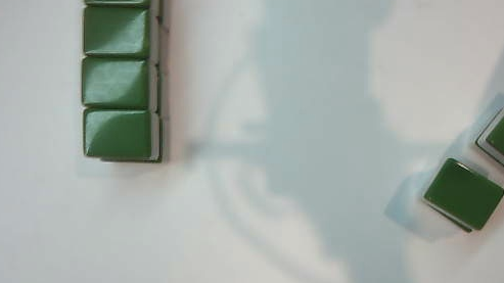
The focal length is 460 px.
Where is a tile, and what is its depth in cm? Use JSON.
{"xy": [460, 193], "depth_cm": 30.7}
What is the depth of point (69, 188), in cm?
35.4
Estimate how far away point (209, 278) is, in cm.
35.5
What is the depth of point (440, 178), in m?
0.308
